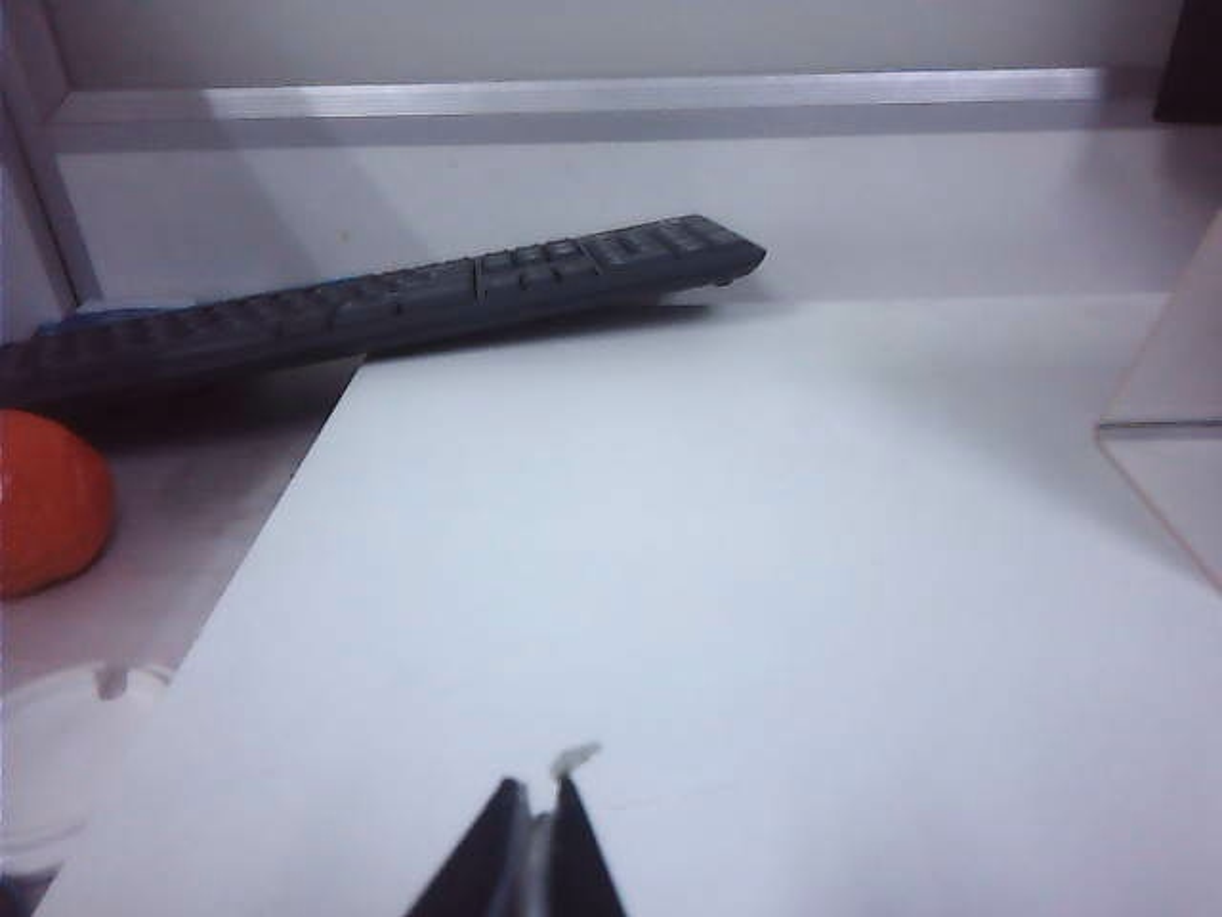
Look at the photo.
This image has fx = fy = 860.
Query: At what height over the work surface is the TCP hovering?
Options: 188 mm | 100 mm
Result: 100 mm
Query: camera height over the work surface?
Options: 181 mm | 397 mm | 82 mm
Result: 181 mm
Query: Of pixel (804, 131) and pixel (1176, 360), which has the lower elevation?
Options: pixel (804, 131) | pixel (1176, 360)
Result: pixel (1176, 360)
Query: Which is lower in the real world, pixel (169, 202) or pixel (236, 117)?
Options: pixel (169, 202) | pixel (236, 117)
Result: pixel (169, 202)
